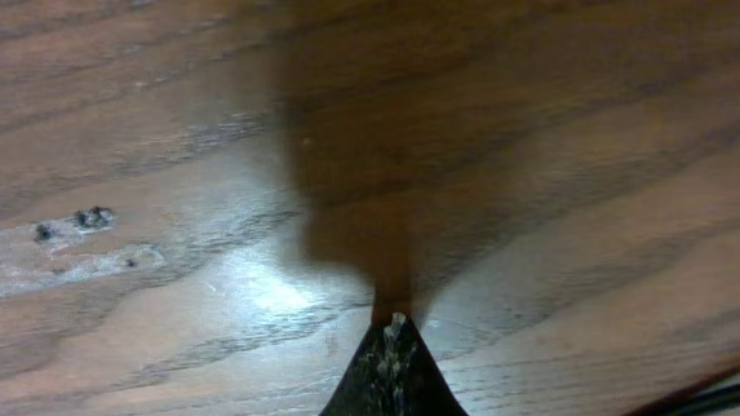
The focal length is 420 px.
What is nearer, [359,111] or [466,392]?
[359,111]

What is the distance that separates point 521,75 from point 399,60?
0.021 meters

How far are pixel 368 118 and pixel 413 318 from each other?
47 mm

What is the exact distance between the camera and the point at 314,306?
0.096 meters

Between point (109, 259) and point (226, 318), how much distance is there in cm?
2.8

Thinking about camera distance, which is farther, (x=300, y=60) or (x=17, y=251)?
(x=17, y=251)

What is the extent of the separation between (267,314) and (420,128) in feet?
0.181

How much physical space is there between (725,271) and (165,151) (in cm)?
11.9

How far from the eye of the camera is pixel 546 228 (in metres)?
0.085

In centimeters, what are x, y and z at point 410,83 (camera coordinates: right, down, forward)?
(0.7, -2.2, 7.3)

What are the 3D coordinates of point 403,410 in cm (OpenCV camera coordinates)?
(0.5, 3.0, 6.1)

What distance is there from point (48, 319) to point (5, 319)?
0.010 metres

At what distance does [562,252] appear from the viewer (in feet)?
0.285

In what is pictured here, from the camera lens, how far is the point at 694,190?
0.079 metres

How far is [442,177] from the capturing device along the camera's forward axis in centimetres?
8.1

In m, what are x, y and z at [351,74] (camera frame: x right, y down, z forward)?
(-0.003, -0.023, 0.073)

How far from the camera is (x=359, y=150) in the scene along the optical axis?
0.079 meters

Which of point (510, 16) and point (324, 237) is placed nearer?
point (510, 16)

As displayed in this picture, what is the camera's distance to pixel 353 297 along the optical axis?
0.094 metres

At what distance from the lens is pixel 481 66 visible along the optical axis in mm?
71

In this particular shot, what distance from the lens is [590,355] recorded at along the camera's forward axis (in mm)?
99
